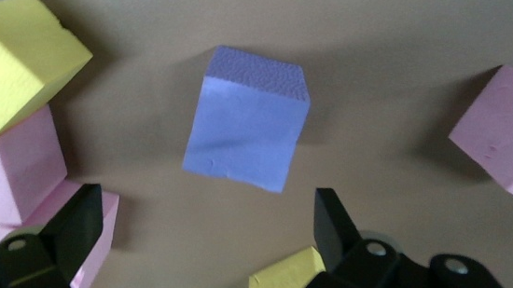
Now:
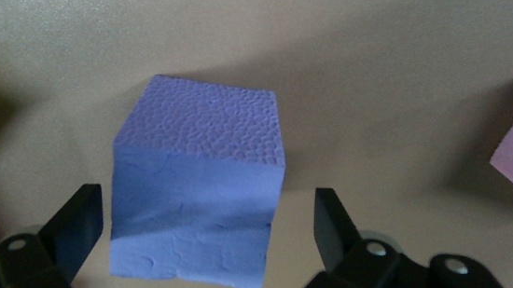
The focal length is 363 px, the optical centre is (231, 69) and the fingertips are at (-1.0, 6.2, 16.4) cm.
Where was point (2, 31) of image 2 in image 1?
[114, 2]
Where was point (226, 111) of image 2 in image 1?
[270, 71]
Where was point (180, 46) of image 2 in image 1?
[239, 27]
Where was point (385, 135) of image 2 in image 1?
[376, 108]
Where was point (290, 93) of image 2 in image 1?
[311, 70]
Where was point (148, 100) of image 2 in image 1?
[219, 58]
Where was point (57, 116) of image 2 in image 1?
[142, 68]
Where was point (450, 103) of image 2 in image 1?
[424, 89]
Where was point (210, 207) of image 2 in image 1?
[258, 126]
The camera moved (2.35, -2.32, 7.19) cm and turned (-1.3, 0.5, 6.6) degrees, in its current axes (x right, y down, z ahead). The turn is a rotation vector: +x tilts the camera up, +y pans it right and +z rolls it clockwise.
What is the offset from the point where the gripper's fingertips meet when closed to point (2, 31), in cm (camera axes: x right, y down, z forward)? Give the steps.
In image 1: (114, 2)
Lens distortion: small
With the camera's turn undone = (114, 2) rotated by (1.3, -0.5, -6.6) degrees = (103, 7)
Parallax in x = 103 - 2 = 101 px
Pixels from centre = 103 - 231 = -128 px
Depth = (focal length × move right - pixels from centre × move ahead) / parallax = (363 × 2.35 - (-128) × 7.19) / 101 = (853.05 - (-920.32)) / 101 = 1773.37 / 101 = 17.6 cm
Right of the camera ≈ -11.3 cm
Down from the camera ≈ -1.9 cm
From the fingertips = (right, down, depth) - fingertips = (-11.3, -1.9, 17.6) - (-1.0, 6.2, 16.4) = (-10.3, -8.1, 1.2) cm
If I closed now, would that point be between the fingertips? no
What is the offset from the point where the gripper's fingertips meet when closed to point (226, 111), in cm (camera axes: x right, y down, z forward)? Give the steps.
In image 1: (270, 71)
Lens distortion: small
With the camera's turn undone = (270, 71) rotated by (1.3, -0.5, -6.6) degrees = (266, 58)
Parallax in y = 58 - 111 = -53 px
Pixels from centre = 58 - 69 = -11 px
Depth = (focal length × move down - pixels from centre × move ahead) / parallax = (363 × (-2.32) - (-11) × 7.19) / (-53) = (-842.16 - (-79.09)) / (-53) = -763.07 / (-53) = 14.4 cm
Right of the camera = (x - centre x) × depth / focal length = (226 - 231) × 14.4 / 363 = -0.2 cm
Down from the camera = (y - centre y) × depth / focal length = (111 - 69) × 14.4 / 363 = 1.7 cm
From the fingertips = (right, down, depth) - fingertips = (-0.2, 1.7, 14.4) - (-1.0, 6.2, 16.4) = (0.8, -4.5, -2.0) cm
If I closed now, would that point be between the fingertips? no
